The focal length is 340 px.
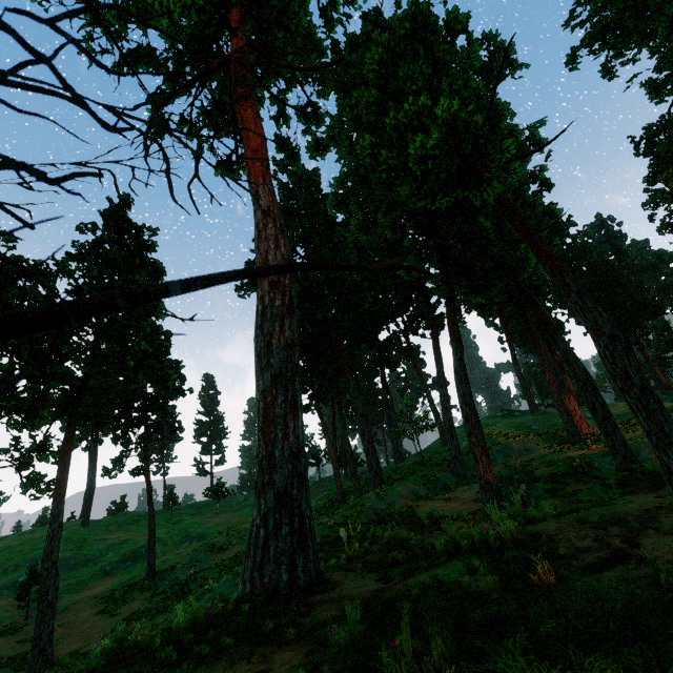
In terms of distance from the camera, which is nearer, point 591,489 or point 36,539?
point 591,489

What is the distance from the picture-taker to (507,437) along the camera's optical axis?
31.1 meters

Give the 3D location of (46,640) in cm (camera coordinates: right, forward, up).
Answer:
(-1403, 1630, -1474)

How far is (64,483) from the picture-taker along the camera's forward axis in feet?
64.3

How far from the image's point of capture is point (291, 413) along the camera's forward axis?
7387 millimetres

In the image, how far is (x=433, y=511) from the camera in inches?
503

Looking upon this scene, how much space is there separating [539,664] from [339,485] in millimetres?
30979

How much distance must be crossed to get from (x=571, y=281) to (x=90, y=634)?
102ft

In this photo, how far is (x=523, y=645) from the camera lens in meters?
2.52

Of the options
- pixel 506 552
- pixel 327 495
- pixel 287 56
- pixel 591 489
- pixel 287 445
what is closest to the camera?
pixel 506 552

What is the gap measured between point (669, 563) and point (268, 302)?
777 centimetres

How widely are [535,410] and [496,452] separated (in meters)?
18.9

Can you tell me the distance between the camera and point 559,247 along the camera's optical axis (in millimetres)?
38375

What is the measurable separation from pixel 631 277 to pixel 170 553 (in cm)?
7570

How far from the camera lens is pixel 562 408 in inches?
1097

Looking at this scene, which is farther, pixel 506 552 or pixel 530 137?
pixel 530 137

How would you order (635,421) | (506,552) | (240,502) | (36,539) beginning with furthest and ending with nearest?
(240,502), (36,539), (635,421), (506,552)

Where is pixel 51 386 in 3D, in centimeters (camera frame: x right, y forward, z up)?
(-1759, 2073, -308)

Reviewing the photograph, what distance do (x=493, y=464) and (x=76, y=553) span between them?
4433 cm

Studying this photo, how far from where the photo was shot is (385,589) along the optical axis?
206 inches

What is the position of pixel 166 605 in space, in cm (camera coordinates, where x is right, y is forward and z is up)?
(-1020, 2020, -1613)

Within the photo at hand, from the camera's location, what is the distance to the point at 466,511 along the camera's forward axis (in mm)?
11578

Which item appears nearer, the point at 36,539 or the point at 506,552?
the point at 506,552
